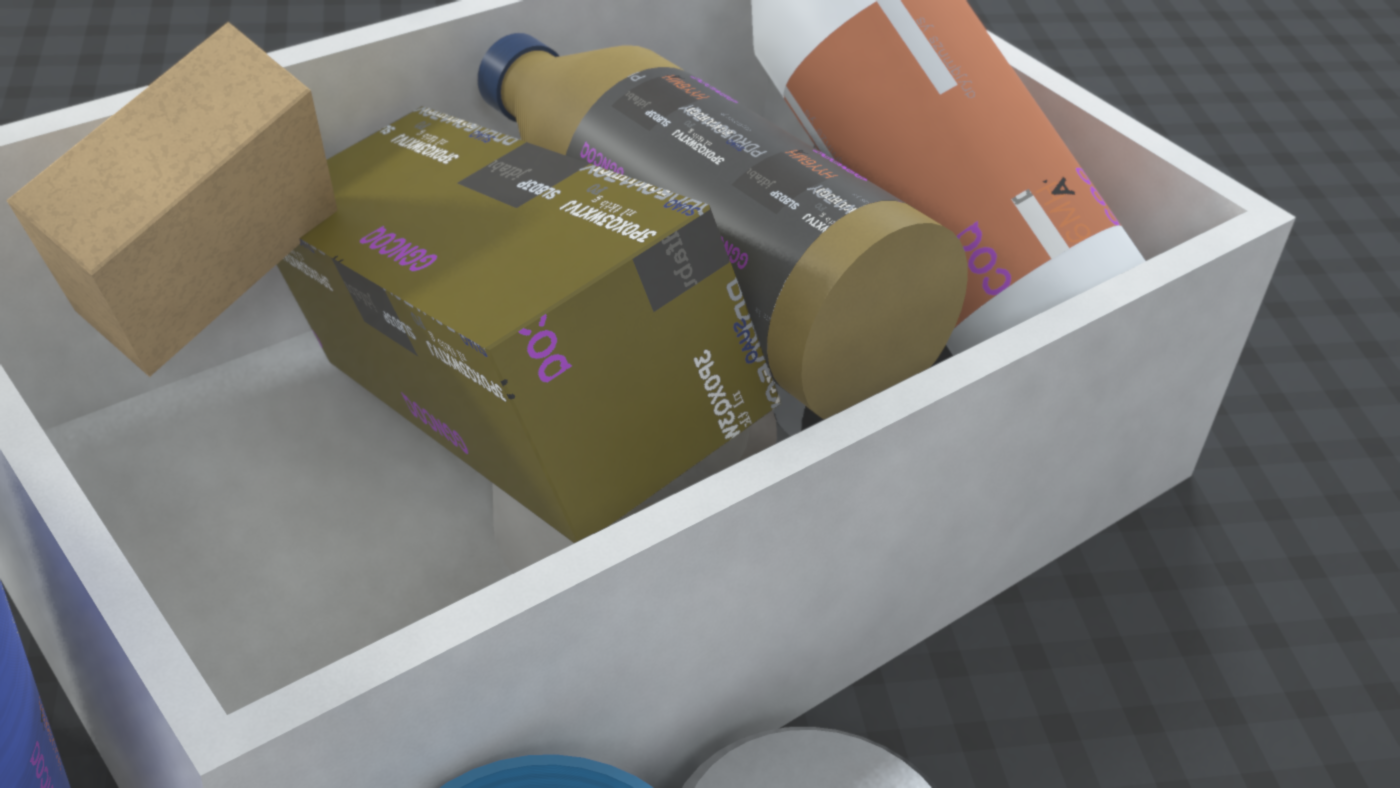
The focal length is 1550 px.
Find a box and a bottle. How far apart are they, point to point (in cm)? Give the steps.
Box: pixel (182, 198), depth ≈ 42.9 cm
Bottle: pixel (775, 203), depth ≈ 44.7 cm
Difference across the image ≈ 16.5 cm
Depth difference = 44.7 − 42.9 = 1.8 cm
Straight-line distance = √(difference across the image² + depth difference²) = √(16.5² + 1.8²) = 16.6 cm
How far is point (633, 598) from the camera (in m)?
0.389
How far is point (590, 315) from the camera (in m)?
0.411
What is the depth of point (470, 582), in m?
0.520
